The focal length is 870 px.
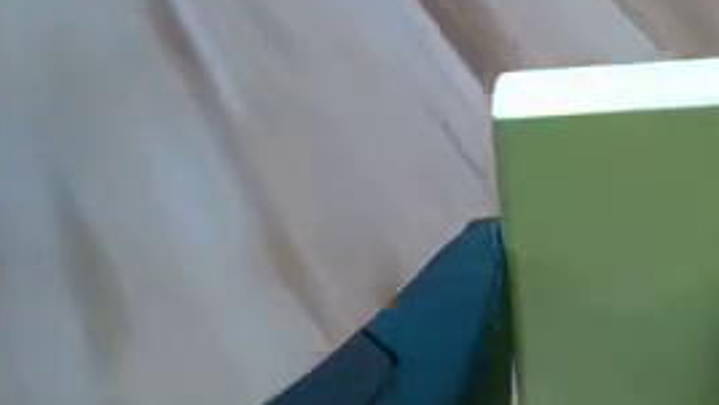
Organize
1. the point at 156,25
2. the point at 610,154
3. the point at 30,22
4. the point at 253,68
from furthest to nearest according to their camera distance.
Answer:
the point at 30,22, the point at 156,25, the point at 253,68, the point at 610,154

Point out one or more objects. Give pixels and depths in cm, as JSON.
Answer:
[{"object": "light green cuboid block", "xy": [634, 296], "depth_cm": 9.2}]

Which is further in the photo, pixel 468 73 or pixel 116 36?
pixel 116 36

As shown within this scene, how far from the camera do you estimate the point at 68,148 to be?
16.72 inches

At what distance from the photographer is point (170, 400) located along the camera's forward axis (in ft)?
1.142

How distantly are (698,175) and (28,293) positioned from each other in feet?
1.311

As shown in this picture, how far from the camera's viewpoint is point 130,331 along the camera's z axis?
373 mm

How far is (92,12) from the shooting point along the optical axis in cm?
42.0

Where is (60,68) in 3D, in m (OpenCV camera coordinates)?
(-0.137, -0.064, 0.439)

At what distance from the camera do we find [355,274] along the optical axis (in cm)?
27.9

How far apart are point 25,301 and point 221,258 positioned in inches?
5.90

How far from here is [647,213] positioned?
8.8 cm

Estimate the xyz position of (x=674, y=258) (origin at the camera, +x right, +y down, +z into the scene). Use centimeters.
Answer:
(3.3, 0.6, 8.9)

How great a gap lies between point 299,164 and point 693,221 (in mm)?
223

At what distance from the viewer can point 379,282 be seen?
271mm

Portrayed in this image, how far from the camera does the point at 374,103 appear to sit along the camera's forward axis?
0.278 m

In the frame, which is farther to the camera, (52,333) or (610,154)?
(52,333)
